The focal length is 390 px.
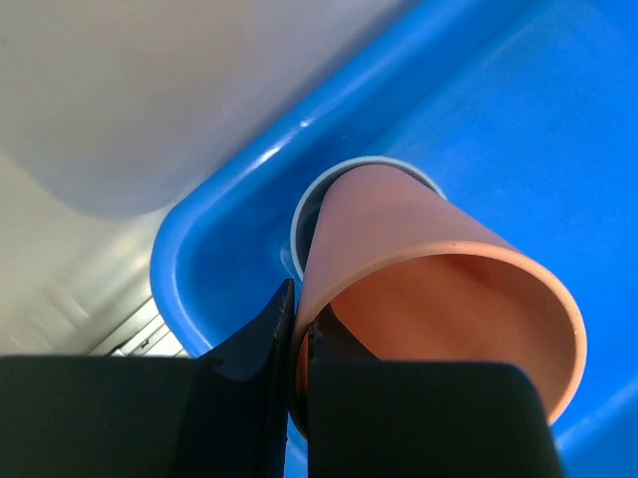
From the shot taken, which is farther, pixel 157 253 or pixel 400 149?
pixel 400 149

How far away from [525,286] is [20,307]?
41.0cm

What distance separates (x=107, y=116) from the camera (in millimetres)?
340

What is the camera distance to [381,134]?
0.317m

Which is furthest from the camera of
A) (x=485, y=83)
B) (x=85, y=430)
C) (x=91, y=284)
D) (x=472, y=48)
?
(x=91, y=284)

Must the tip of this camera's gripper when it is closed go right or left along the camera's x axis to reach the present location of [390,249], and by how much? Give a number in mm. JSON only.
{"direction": "right", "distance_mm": 23}

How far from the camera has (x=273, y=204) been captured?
258mm

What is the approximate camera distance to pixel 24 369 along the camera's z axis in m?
0.033

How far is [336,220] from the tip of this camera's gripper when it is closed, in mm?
29

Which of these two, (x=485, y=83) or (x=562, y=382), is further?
(x=485, y=83)

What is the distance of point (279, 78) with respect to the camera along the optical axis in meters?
0.336

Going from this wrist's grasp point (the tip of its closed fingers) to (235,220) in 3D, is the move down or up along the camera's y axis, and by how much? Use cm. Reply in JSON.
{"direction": "up", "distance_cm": 2.9}

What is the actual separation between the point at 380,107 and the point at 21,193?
0.324 metres

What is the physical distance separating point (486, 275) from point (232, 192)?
12.3 centimetres

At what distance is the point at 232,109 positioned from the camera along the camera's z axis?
338mm

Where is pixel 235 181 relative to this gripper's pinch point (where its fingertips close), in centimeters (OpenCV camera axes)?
(-3.5, -4.7, 4.4)

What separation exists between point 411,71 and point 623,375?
324 millimetres

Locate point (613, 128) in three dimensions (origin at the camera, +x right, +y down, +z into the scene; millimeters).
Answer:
(248, -96, 327)

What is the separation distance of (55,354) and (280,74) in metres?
0.325

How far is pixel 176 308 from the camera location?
0.194 m

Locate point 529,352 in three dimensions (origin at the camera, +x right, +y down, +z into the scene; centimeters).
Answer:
(6.9, 3.6, 12.7)

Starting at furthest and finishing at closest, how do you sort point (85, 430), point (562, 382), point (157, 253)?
point (157, 253) > point (562, 382) > point (85, 430)

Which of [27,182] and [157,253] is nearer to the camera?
[157,253]

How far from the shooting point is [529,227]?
333 mm

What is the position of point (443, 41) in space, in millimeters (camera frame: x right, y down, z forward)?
(65, -106, 203)

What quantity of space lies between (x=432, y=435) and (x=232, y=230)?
211 mm

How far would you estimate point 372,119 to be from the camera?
252 mm
